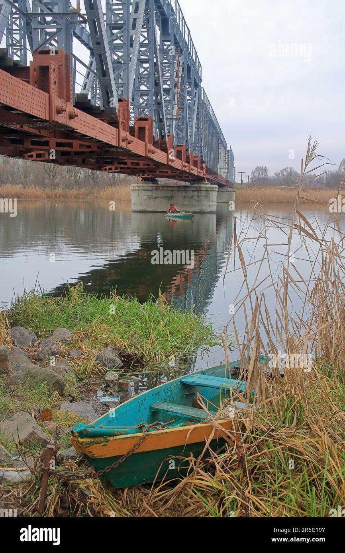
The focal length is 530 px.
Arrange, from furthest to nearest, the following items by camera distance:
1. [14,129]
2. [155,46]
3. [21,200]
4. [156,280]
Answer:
[21,200] > [155,46] > [156,280] > [14,129]

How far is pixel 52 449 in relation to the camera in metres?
3.40

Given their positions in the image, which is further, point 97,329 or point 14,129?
point 14,129

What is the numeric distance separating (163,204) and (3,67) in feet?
129

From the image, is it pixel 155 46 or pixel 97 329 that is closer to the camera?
pixel 97 329

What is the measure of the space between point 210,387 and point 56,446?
1.85 m

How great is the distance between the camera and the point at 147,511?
376 cm

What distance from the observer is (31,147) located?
12789 millimetres

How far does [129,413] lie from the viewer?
4320mm

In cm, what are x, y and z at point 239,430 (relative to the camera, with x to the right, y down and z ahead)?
(50, 114, 389)

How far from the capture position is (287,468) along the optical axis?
3.68 meters

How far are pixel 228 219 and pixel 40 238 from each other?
23.4m

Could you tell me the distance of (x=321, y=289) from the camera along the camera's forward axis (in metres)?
5.07

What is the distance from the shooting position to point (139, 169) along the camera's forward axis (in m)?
27.9

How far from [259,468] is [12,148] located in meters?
13.5

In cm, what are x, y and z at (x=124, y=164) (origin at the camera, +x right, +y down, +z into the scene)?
(-206, -483, 2262)

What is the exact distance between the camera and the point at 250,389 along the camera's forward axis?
13.7 feet

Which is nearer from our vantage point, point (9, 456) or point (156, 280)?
point (9, 456)

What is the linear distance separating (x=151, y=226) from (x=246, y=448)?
2957cm

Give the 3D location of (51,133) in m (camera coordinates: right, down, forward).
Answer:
(-2.66, -3.15, 11.61)

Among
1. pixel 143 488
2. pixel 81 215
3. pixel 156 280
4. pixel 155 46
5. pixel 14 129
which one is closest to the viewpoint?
pixel 143 488

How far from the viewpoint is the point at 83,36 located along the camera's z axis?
1552 centimetres

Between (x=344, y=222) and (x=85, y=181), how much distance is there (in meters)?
48.7
